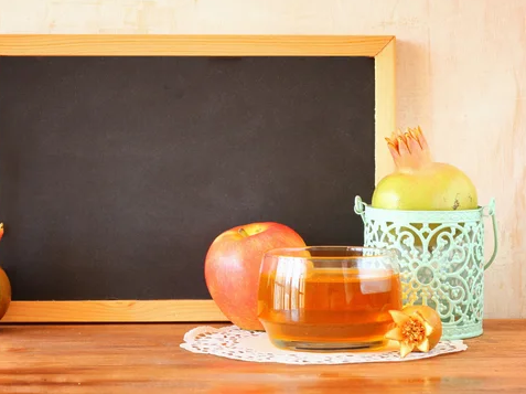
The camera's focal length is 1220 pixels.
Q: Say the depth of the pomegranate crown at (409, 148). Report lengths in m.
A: It's roughly 0.845m from the lens.
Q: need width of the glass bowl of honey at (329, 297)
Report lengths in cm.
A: I'd put it at 9.0cm.
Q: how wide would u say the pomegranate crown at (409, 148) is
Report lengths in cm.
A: Best guess: 3.0cm.
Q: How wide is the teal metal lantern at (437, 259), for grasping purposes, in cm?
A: Around 8.3cm, I'd say.
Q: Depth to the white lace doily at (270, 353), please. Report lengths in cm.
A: I'd say 78.2cm.
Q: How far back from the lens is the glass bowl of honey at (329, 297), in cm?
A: That's 76.8cm.
